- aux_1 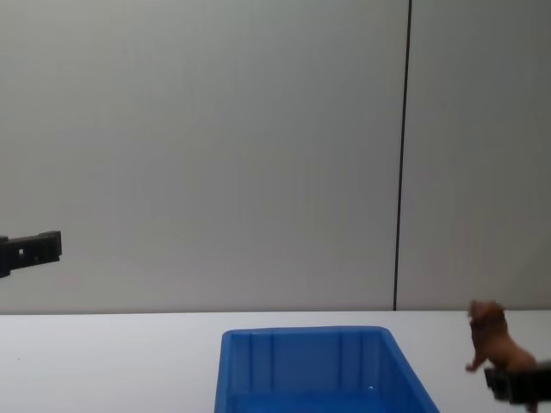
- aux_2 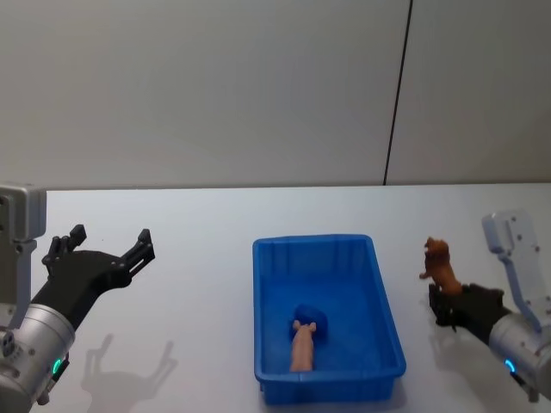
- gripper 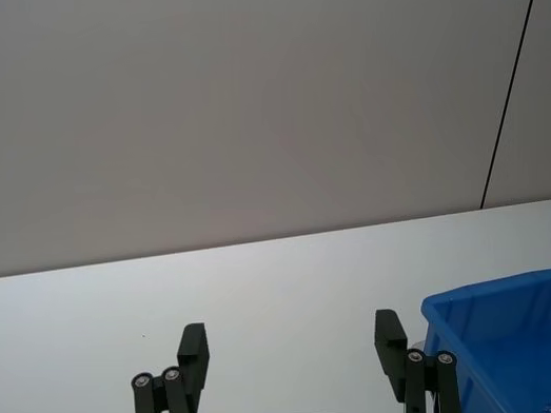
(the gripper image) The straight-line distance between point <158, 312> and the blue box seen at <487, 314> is 0.335 m.
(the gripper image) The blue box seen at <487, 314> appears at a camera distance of 0.393 m.
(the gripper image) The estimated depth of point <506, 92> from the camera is 0.551 m.
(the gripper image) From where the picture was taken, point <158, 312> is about 0.458 m away.
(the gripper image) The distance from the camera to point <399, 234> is 0.581 m.
